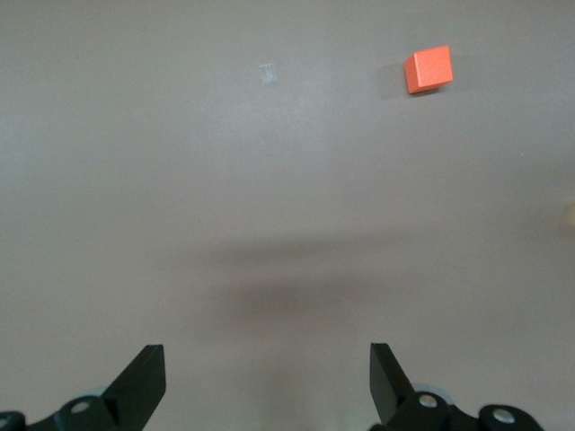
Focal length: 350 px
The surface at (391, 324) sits 60.1 cm from the camera.
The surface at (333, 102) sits 54.2 cm from the camera.
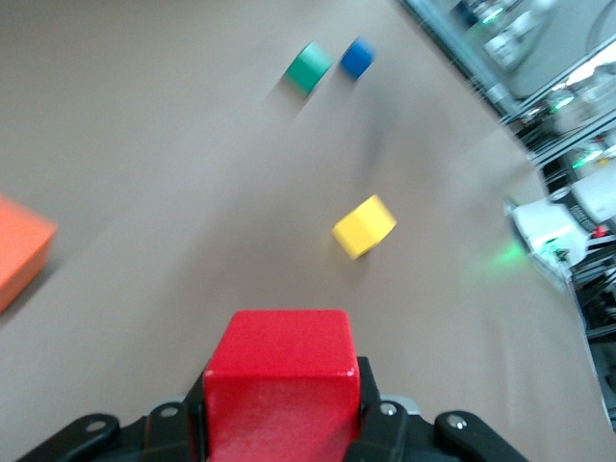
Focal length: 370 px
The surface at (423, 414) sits 41.4 cm from the camera.
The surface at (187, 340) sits 29.7 cm from the camera.
